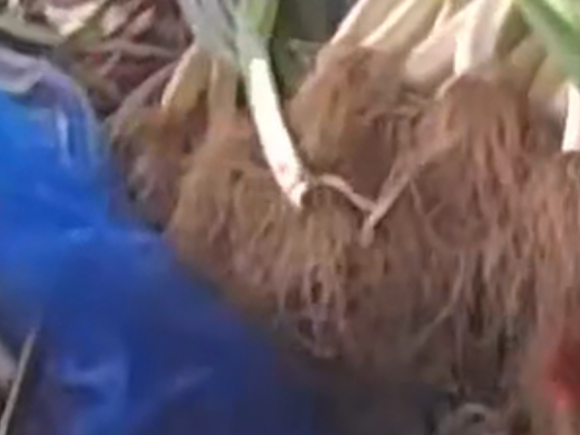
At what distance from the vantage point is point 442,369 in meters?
0.99

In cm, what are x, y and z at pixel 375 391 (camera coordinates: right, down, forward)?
(6.1, 12.2, 98.4)

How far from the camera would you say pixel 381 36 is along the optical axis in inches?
41.60

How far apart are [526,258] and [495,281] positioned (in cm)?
4.0

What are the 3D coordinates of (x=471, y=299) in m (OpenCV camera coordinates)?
(0.126, 0.057, 0.967)

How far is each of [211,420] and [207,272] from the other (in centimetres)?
11.3

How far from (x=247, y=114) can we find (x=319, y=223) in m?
0.17

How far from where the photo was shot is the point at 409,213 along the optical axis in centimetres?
93.3

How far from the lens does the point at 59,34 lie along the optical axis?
1349 millimetres

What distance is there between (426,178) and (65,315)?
27.1 centimetres

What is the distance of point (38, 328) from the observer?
1.01 meters

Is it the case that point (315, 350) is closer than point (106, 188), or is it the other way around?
point (315, 350)

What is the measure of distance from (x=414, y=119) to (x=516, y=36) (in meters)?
0.13

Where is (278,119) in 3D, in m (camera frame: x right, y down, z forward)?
(-0.009, -0.072, 1.030)

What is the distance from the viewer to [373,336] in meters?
0.98

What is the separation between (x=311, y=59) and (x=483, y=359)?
0.26 meters

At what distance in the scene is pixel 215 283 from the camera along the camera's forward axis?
1018 millimetres

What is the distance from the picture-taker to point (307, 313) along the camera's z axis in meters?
0.97

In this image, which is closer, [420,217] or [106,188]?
[420,217]

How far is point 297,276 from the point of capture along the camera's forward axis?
964 mm

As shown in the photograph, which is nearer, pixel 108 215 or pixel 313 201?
pixel 313 201
